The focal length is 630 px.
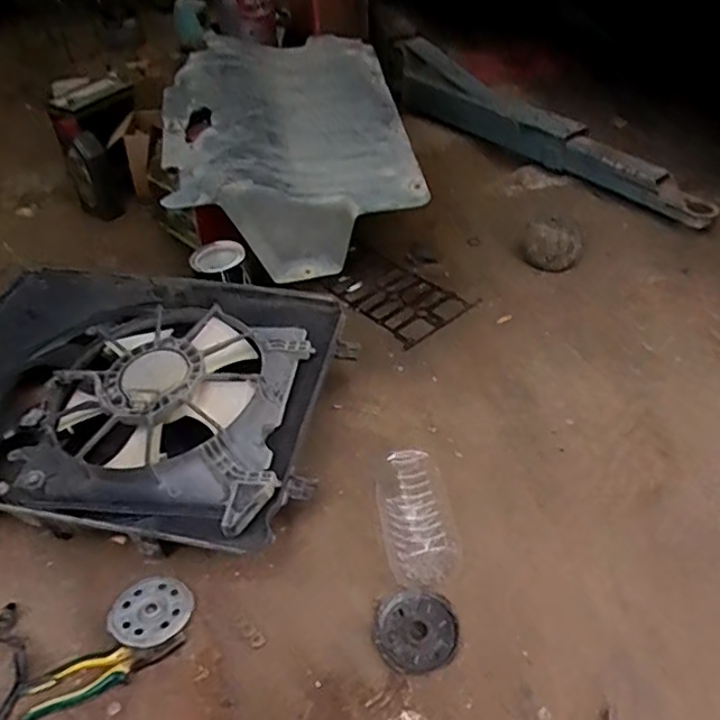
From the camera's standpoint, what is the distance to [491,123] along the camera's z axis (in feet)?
5.679

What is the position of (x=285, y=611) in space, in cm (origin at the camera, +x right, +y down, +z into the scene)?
(-9.9, 33.5, 83.7)

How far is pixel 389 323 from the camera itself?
4.102ft

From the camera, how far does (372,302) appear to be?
4.227ft

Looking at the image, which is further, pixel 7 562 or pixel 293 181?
pixel 293 181

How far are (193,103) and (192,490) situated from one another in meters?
0.776

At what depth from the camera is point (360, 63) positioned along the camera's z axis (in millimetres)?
1396

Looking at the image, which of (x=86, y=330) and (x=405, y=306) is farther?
(x=405, y=306)

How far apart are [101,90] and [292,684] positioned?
4.622 ft

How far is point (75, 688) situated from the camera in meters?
0.770

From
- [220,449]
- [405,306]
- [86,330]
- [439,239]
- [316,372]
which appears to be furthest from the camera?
[439,239]

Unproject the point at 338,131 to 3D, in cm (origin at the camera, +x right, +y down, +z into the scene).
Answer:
(-4.5, -46.8, 129.1)

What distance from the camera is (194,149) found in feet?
3.903

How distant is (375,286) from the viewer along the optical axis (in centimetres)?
132.4

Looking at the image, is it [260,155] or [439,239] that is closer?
[260,155]

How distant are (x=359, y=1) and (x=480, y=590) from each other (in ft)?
5.110

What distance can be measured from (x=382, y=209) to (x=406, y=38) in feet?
3.046

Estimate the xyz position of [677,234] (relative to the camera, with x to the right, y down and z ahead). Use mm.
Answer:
(711, -280, 1407)

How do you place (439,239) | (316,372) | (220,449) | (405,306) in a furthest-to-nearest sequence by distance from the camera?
(439,239) → (405,306) → (316,372) → (220,449)

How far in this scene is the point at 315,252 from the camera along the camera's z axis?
1229mm

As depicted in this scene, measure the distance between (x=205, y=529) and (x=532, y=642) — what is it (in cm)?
45.7

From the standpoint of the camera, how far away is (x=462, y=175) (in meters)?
1.697

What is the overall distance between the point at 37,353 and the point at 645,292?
3.837 ft
